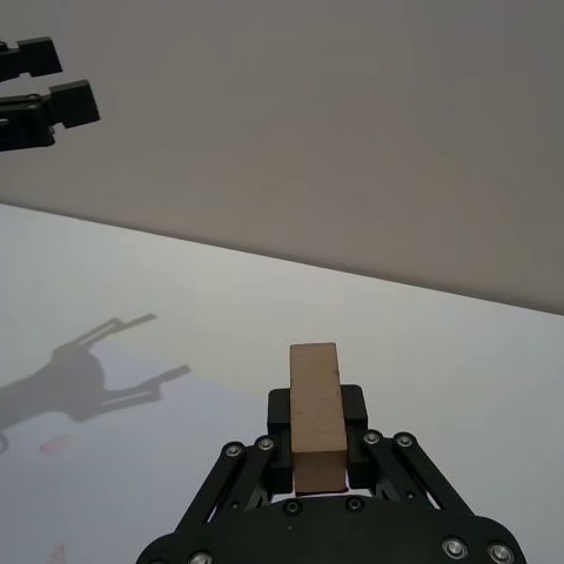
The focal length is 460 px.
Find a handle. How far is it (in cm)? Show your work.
Position in the image: (316, 411)
Endpoints: (289, 420), (345, 417)
Size in the image = √((345 − 289)² + (420 − 417)²) = 56 px
Real size ≈ 1.8 cm
Depth = focal length × real size / size in the image = 460 × 1.8 / 56 = 14.8 cm
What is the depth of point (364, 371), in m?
0.35
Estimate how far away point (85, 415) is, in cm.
32.9
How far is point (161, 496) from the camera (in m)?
0.28
